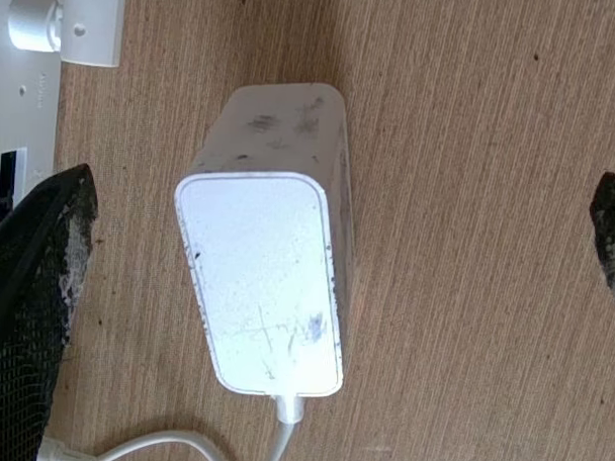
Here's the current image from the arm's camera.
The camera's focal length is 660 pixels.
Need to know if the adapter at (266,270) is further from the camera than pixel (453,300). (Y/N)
N
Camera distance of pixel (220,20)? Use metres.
0.189
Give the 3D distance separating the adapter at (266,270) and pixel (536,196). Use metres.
0.099
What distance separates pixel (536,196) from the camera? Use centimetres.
18.7
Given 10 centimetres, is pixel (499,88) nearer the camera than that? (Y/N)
N
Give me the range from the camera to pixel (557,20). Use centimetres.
17.7
